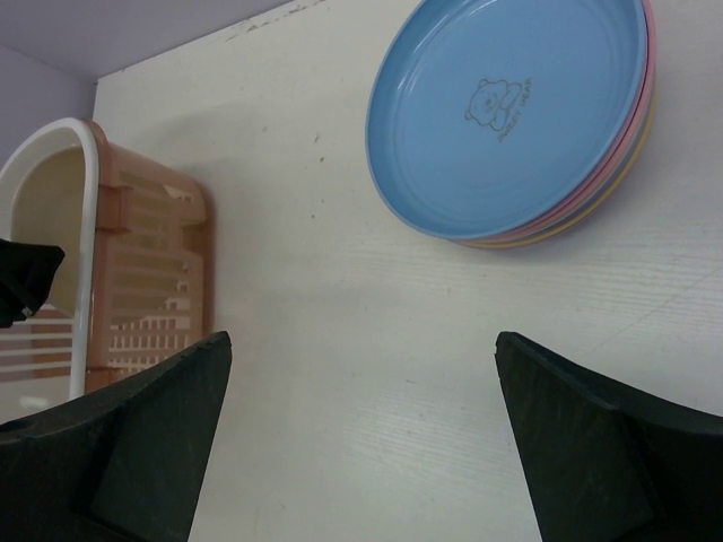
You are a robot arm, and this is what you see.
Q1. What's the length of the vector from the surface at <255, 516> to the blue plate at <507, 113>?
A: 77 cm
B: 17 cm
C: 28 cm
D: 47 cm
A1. D

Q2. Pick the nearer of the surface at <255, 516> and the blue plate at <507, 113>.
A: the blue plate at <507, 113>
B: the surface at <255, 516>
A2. A

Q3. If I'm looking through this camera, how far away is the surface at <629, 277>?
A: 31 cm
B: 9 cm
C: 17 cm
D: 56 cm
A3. A

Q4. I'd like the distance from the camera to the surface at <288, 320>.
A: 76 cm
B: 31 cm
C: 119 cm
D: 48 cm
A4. D

